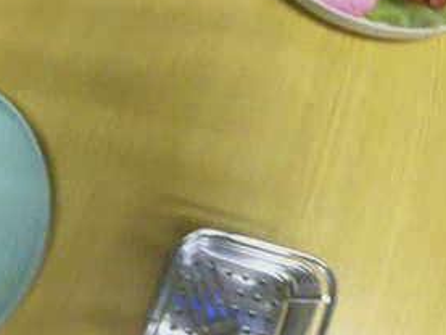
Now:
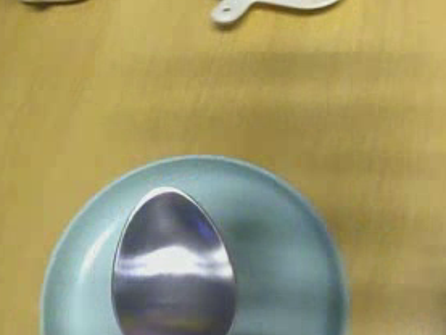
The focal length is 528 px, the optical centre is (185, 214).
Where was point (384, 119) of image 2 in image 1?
[124, 71]
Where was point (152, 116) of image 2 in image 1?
out of view
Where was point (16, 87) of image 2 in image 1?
out of view
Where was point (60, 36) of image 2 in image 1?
out of view
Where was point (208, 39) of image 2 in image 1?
out of view
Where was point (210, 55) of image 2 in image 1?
out of view
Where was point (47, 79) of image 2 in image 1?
out of view
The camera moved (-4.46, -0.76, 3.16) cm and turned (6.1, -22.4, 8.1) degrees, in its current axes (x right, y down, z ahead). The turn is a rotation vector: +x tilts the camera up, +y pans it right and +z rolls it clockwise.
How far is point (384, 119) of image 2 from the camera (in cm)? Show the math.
Same point in image 1: (124, 71)
Lens distortion: too large to triangulate
Depth by eye: about 31.9 cm
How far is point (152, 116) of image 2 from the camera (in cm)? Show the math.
Same point in image 1: out of view, so can't triangulate
Depth by eye: about 39.2 cm
